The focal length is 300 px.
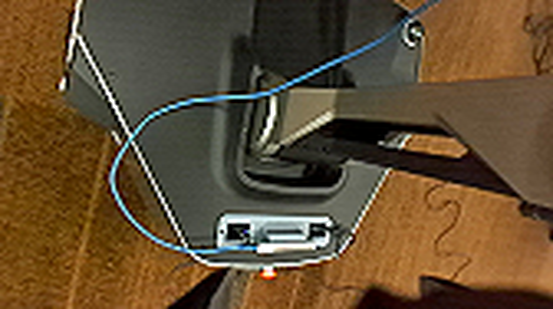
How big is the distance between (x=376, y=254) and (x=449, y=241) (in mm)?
464

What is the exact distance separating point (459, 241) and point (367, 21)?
1292 mm

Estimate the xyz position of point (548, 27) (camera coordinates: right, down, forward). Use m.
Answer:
(1.389, -0.651, 1.523)

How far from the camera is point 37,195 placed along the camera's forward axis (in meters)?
0.613

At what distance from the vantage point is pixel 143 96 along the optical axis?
1.288 feet

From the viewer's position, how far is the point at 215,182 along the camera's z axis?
0.438m

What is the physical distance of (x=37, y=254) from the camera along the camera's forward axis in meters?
0.626

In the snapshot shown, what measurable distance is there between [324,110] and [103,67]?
279 millimetres

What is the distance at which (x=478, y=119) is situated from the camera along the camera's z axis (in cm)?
19.7

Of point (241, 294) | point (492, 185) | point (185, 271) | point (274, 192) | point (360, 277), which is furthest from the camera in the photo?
point (360, 277)

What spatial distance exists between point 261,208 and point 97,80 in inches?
11.51

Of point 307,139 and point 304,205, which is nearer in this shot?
point 307,139

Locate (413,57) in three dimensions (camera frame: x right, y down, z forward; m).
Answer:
(0.303, -0.216, 0.662)

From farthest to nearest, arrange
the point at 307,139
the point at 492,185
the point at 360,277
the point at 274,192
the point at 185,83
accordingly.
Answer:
the point at 360,277, the point at 274,192, the point at 185,83, the point at 307,139, the point at 492,185

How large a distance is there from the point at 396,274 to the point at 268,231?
99.4 cm

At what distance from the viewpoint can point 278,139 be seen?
0.384 metres

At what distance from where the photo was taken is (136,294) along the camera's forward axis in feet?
2.374

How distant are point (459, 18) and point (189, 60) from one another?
120.5 centimetres

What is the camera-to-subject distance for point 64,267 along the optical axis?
25.61 inches

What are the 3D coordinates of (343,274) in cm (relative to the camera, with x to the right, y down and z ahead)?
(25.1, 44.5, 110.7)

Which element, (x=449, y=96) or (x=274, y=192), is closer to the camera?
(x=449, y=96)

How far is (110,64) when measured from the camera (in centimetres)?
37.7

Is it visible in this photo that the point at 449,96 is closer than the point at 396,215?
Yes
